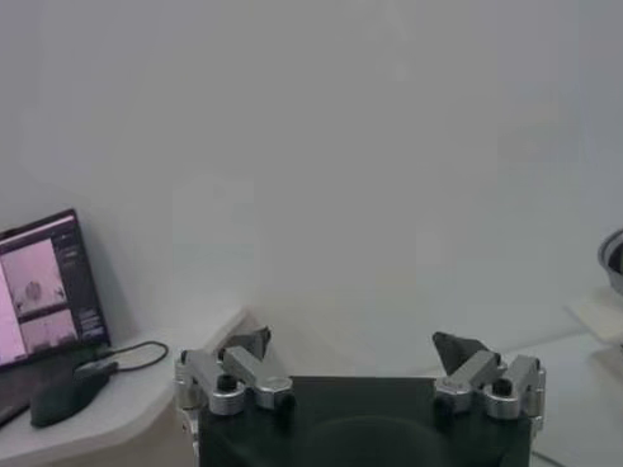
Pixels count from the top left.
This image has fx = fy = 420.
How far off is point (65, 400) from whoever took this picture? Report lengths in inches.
20 in
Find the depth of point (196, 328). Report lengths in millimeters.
704 mm
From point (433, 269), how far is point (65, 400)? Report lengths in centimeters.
54 cm
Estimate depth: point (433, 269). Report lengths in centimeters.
68 cm
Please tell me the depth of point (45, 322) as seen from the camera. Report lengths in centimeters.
78 cm
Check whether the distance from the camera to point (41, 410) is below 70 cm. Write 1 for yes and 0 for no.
1
